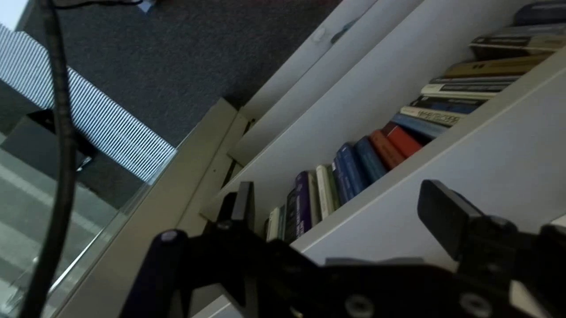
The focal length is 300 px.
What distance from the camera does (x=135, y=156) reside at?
141.5 cm

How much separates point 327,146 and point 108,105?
3.460 feet

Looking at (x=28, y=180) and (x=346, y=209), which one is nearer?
(x=346, y=209)

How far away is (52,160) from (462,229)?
1661 millimetres

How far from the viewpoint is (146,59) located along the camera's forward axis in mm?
1178

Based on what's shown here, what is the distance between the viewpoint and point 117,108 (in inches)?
51.12

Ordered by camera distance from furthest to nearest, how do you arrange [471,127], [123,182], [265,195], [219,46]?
[123,182]
[219,46]
[265,195]
[471,127]

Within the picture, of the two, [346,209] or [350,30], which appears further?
[350,30]

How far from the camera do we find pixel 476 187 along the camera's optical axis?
26.2 cm

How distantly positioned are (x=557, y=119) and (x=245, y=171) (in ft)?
1.89

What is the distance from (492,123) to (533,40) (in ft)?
1.08

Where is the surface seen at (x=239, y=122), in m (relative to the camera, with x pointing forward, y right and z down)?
(1.231, -0.160, -0.147)

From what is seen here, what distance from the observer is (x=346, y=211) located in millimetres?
296

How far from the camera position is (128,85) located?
1233 millimetres

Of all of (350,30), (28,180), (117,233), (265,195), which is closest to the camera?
(117,233)

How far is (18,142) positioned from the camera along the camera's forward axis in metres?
1.34

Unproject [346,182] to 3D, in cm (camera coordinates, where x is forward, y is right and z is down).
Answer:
(57.1, 12.8, 4.6)

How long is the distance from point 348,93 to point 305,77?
12.36 inches

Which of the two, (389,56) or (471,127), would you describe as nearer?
(471,127)

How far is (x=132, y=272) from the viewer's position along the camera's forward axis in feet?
1.92

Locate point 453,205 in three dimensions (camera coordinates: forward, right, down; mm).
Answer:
(125, 72, 20)

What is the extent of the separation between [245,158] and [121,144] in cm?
69.7

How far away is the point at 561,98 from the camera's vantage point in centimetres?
22.1
